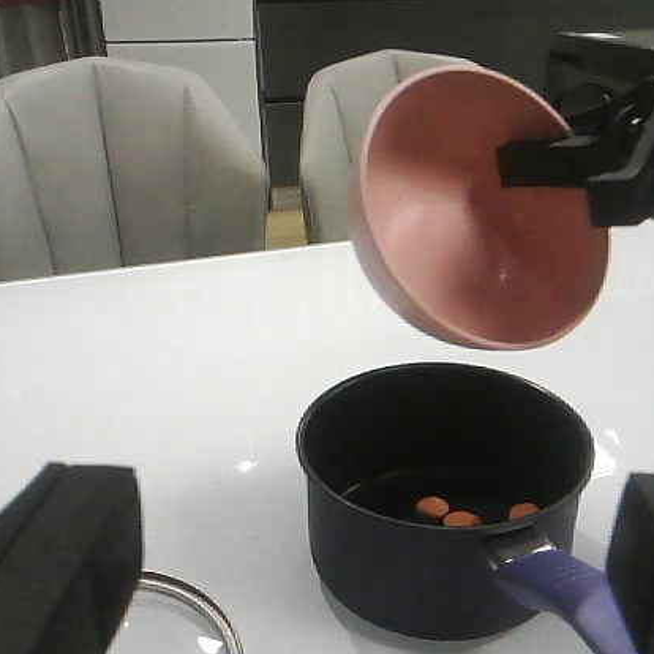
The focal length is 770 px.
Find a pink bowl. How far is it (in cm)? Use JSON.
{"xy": [490, 266], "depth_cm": 39.7}
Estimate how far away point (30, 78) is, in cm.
126.9
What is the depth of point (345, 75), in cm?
140.4
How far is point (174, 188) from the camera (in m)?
1.349
